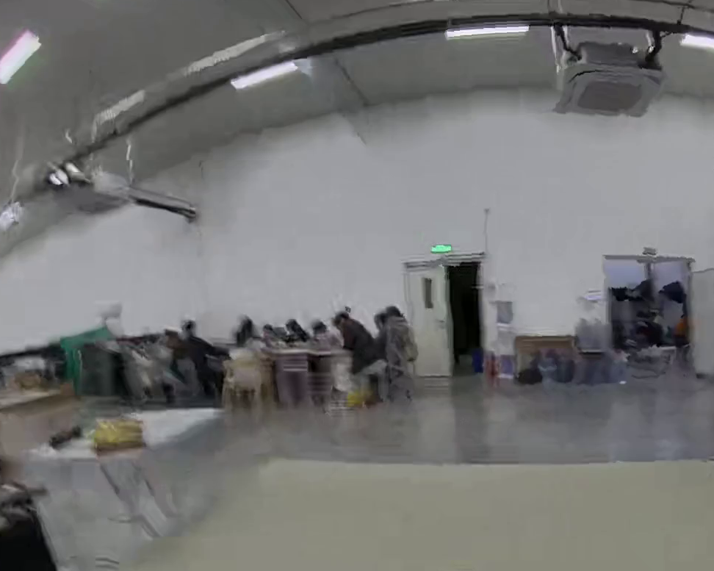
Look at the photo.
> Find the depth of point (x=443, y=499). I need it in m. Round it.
1.1 m.
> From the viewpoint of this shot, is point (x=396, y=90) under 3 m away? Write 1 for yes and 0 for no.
0
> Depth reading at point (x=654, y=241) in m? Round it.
6.0 m.
